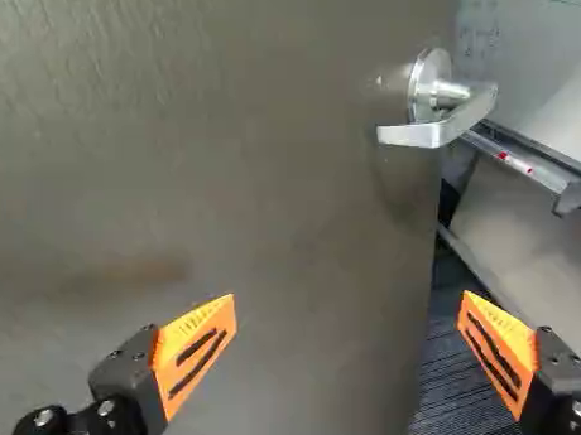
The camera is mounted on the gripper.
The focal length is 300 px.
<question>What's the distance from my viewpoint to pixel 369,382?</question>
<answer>481 millimetres.</answer>
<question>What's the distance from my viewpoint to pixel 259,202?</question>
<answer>216 millimetres.</answer>
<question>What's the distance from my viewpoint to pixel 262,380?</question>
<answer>280 millimetres.</answer>
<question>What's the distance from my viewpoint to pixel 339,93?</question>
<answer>234 millimetres.</answer>
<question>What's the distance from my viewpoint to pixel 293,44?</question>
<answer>194 millimetres.</answer>
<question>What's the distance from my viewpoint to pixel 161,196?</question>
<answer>172 millimetres.</answer>
